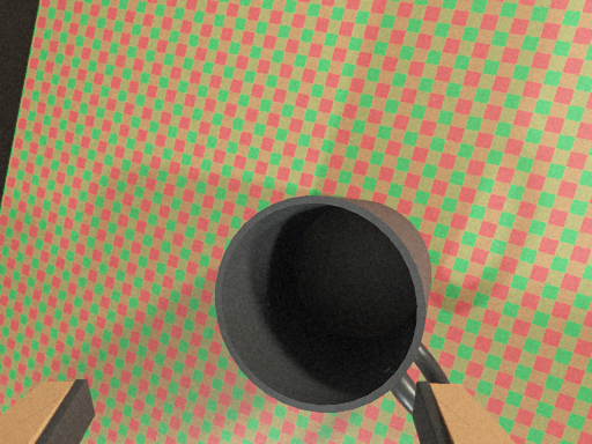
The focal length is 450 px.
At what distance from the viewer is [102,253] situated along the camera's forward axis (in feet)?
1.07

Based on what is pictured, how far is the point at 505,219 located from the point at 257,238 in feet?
0.45

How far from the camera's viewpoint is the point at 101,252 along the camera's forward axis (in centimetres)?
32.8

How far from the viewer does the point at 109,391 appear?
32.9 centimetres

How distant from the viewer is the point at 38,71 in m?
0.34

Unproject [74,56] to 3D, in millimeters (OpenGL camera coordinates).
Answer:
(-161, 121, -330)

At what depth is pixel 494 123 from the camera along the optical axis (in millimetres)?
245

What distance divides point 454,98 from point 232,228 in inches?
6.09

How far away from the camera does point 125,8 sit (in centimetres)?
31.5

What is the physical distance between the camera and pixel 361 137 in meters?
0.27

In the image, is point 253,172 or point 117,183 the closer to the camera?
point 253,172

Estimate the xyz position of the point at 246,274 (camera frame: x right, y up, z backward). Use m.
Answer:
(-0.023, -0.025, -0.211)

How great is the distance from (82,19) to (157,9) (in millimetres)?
63

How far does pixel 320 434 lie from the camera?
0.921 feet

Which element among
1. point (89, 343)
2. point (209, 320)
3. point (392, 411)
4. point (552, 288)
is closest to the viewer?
point (552, 288)

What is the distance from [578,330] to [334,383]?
0.448 feet

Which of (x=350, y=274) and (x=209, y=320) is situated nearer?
(x=350, y=274)
